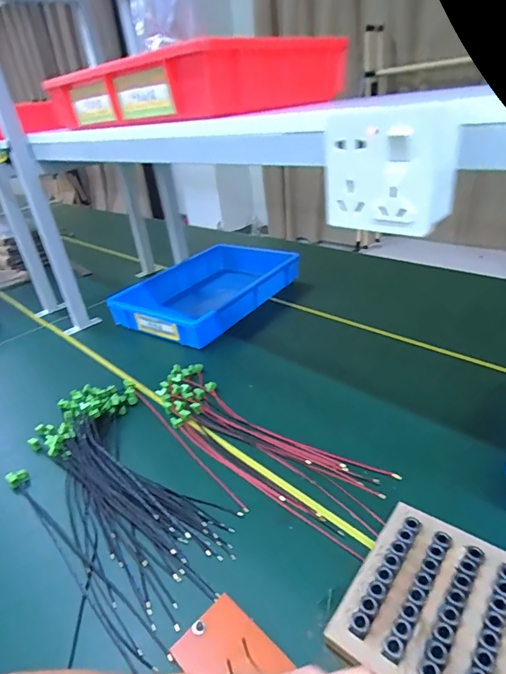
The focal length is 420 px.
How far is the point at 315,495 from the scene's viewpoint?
0.538 m

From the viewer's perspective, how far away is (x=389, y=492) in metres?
0.529

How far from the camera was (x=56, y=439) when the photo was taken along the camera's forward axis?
0.634 metres

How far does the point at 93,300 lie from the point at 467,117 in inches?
39.31

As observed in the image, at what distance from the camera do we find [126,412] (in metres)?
0.706

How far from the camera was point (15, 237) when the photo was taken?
50.40 inches

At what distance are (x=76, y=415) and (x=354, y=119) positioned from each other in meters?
0.602

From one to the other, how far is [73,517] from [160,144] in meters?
0.495

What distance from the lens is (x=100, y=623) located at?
0.426 metres

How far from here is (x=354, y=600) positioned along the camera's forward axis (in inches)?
15.74

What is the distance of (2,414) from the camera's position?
0.733 meters

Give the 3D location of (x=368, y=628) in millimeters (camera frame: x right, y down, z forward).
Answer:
(105, 264, 377)

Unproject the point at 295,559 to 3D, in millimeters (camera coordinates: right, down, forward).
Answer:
(47, 249, 466)

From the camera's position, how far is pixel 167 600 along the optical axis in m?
0.439

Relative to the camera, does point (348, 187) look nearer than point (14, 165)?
Yes

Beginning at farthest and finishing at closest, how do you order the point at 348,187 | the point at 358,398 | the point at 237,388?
the point at 237,388, the point at 358,398, the point at 348,187

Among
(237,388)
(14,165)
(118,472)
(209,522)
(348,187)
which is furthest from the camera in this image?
(14,165)

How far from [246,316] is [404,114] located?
71.2 cm

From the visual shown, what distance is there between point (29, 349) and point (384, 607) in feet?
2.758

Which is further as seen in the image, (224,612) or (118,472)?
(118,472)

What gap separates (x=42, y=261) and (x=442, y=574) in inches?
56.65

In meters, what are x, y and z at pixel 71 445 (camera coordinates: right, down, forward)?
(-0.275, 0.165, 0.629)

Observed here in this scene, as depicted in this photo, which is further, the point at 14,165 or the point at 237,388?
the point at 14,165
